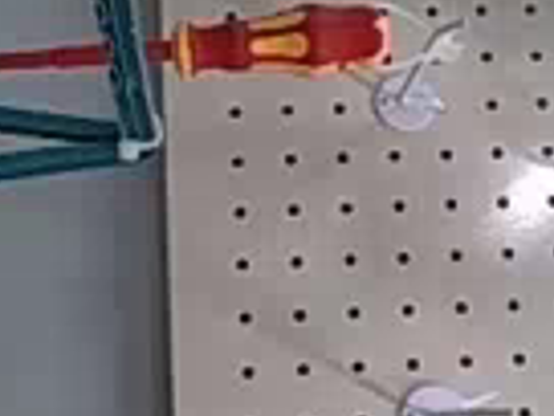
How far is it from the surface at (30, 307) over to the surface at (250, 120)?
approx. 6.3 inches
How far away does the surface at (222, 157) sit from the point where this was shot?
approx. 19.3 inches
So how far is the surface at (376, 152) from the surface at (222, 157)?
approx. 3.4 inches
Estimate depth: the surface at (376, 152).
approx. 19.5 inches
Estimate the camera's range to the surface at (250, 120).
approx. 19.6 inches
please estimate depth for the surface at (152, 365)
approx. 18.9 inches
Let me know the depth of the surface at (30, 307).
approx. 19.1 inches
